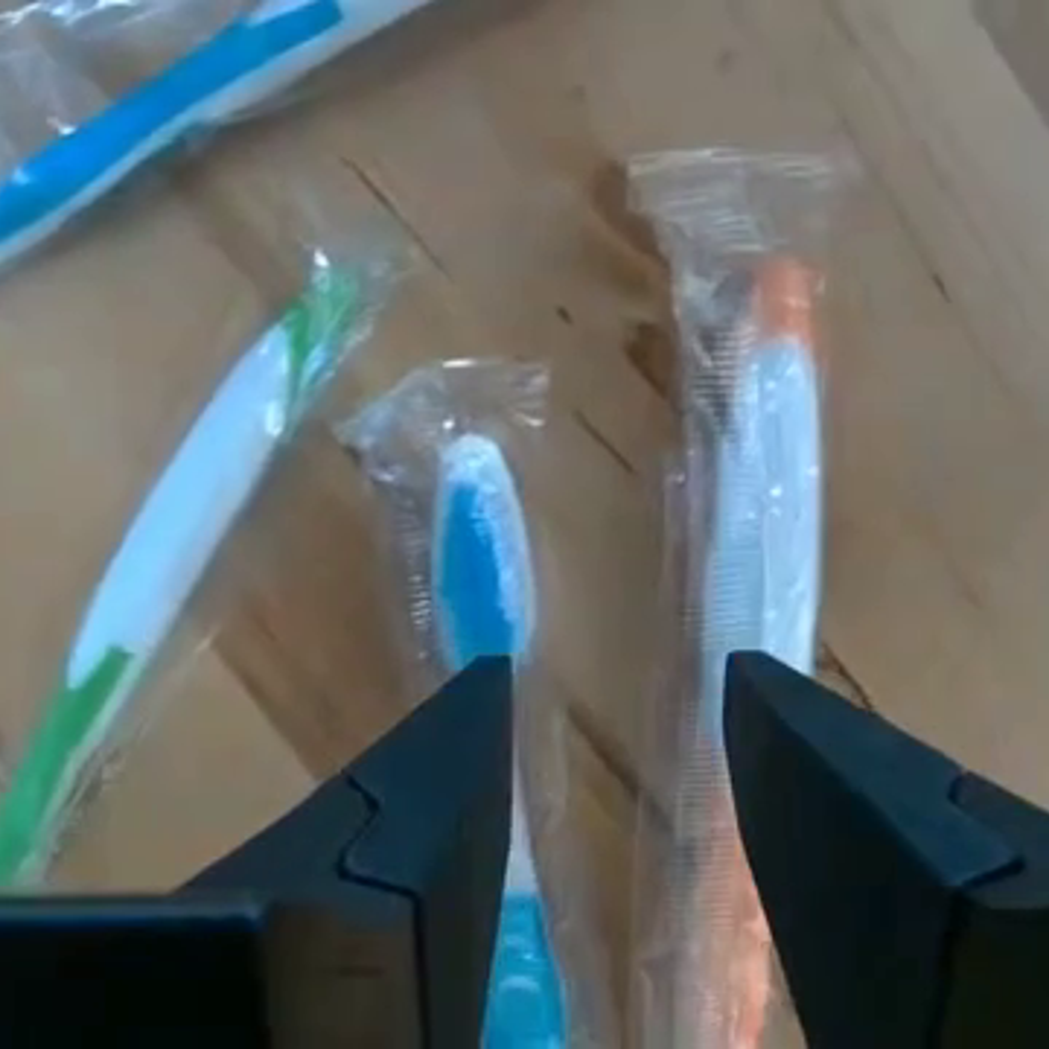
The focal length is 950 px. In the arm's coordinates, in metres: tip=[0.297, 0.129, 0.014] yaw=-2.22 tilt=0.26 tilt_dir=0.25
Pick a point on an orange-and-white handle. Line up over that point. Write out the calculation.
Orange-and-white handle: pixel (750, 438)
Going straight down, the gripper lands at: (654, 624)
Gap right in the picture ≈ 0.012 m
Gap up in the picture ≈ 0.027 m
Picture right, in the arm's axes = (cos(yaw), sin(yaw)) = (cos(-2.22), sin(-2.22)) = (-0.605, -0.797)
Picture up, in the arm's axes = (-sin(yaw), cos(yaw)) = (0.797, -0.605)
Move = gap right × picture right + gap up × picture up = 0.012 × (-0.605, -0.797) + 0.027 × (0.797, -0.605) = (0.014, -0.026) m
Target = tip + move = (0.297, 0.129) + (0.014, -0.026) = (0.311, 0.103) m
Length of the move = √(0.014² + (-0.026)²) = 0.030 m
Lined up already (within 0.02 m)? 0.030 ≥ 0.02, so no
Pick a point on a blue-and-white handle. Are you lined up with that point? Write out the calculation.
Blue-and-white handle: pixel (476, 569)
Going straight down, the gripper lands at: (654, 624)
Gap right in the picture ≈ -0.023 m
Gap up in the picture ≈ 0.009 m
Picture right, in the arm's axes = (cos(yaw), sin(yaw)) = (cos(-2.22), sin(-2.22)) = (-0.605, -0.797)
Picture up, in the arm's axes = (-sin(yaw), cos(yaw)) = (0.797, -0.605)
Move = gap right × picture right + gap up × picture up = -0.023 × (-0.605, -0.797) + 0.009 × (0.797, -0.605) = (0.021, 0.013) m
Target = tip + move = (0.297, 0.129) + (0.021, 0.013) = (0.318, 0.142) m
Length of the move = √(0.021² + 0.013²) = 0.025 m
Lined up (within 0.02 m)? 0.025 ≥ 0.02, so no
